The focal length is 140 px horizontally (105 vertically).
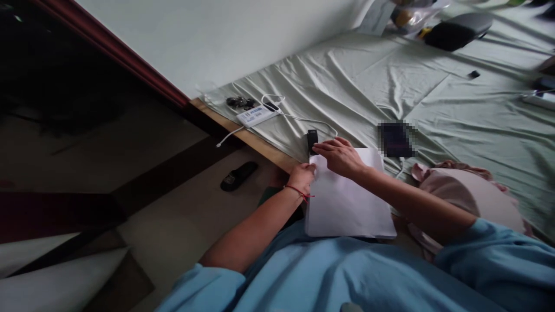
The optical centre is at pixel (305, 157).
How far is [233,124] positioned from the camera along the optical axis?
19.23 inches

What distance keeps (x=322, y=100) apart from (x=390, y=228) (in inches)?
22.74

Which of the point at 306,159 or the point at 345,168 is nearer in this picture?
the point at 345,168

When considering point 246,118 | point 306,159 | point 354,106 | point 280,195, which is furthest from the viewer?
point 354,106

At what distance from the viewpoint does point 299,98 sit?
0.54 meters

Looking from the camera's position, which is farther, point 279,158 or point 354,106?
point 354,106

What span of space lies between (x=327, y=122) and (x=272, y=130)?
20.1 cm

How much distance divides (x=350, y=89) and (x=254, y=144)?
49.9cm

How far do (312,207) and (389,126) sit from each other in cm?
45.3

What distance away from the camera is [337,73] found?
2.024ft

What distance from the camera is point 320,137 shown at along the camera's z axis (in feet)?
1.51

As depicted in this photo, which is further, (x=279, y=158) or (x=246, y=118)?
(x=246, y=118)

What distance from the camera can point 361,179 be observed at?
0.978 ft

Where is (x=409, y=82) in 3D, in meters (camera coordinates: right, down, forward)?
(0.452, -0.434, 0.592)

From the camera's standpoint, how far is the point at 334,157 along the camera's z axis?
0.31 meters

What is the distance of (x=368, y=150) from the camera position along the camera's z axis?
1.378 ft

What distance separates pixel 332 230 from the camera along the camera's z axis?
31.8 cm

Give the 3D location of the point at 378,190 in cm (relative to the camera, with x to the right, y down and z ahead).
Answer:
(15.1, 9.1, 28.6)

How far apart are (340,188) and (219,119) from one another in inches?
20.68

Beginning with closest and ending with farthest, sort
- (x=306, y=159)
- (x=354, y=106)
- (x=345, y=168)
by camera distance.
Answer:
(x=345, y=168)
(x=306, y=159)
(x=354, y=106)

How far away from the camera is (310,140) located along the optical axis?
42.8 centimetres

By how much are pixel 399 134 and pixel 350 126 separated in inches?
7.31

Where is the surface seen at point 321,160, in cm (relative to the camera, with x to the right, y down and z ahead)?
(4.6, 1.1, 40.1)
